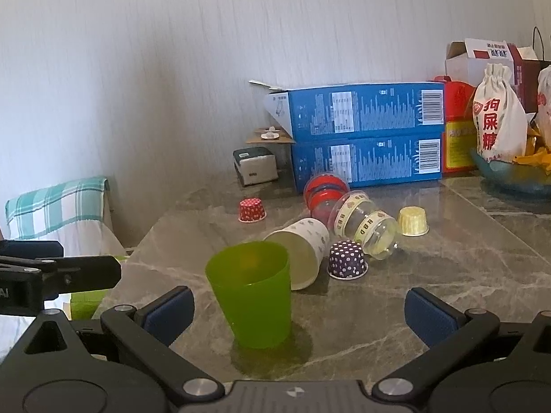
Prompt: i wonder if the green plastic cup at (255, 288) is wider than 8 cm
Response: Nope

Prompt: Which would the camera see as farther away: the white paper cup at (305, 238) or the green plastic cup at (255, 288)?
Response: The white paper cup

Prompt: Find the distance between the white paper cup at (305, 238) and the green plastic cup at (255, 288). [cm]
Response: 11 cm

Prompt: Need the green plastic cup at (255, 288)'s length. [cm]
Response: 10 cm

